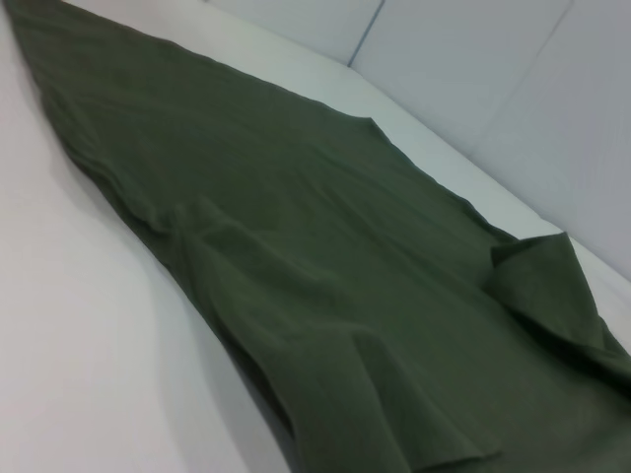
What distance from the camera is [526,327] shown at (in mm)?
489

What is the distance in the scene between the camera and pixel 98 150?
0.376 m

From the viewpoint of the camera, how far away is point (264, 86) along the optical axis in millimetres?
769

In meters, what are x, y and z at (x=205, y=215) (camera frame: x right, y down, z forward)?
(-0.056, -0.014, 0.326)

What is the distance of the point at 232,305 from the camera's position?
10.97 inches

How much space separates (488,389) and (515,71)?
86.9 cm

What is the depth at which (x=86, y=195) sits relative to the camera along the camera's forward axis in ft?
1.069

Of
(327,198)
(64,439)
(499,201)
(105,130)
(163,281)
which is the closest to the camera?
(64,439)

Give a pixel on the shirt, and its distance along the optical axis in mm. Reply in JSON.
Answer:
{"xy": [261, 271], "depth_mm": 326}

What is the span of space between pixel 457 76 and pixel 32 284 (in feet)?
3.518

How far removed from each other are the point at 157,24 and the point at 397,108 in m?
0.589

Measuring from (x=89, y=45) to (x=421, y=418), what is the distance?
45.0 cm

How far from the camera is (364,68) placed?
1344 mm

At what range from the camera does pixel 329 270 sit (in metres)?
0.398

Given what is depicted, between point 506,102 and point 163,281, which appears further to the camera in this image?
point 506,102

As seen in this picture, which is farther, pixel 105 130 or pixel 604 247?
pixel 604 247

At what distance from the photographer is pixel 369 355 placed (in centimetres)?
28.2

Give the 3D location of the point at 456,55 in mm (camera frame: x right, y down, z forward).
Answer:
(290, -364, 1185)
